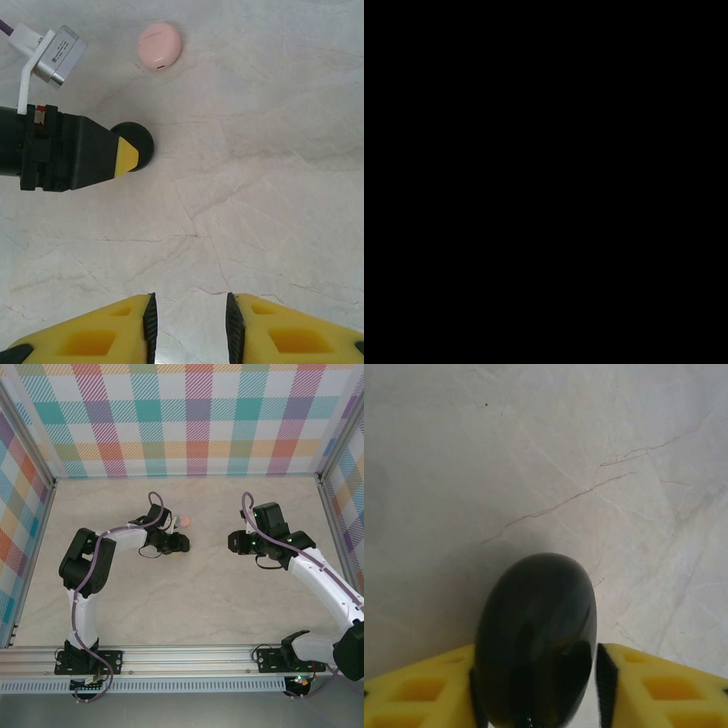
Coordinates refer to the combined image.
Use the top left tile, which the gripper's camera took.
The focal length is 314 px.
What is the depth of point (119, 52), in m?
0.364
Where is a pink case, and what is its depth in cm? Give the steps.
Position in the image: (159, 45)
Edge pixels: (159, 23), (159, 69)
Size in pixels = 69 − 23 = 46 px
Real size ≈ 4.7 cm
Depth = focal length × real size / size in pixels = 314 × 4.7 / 46 = 32.1 cm
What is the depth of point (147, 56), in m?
0.326
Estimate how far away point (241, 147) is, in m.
0.289
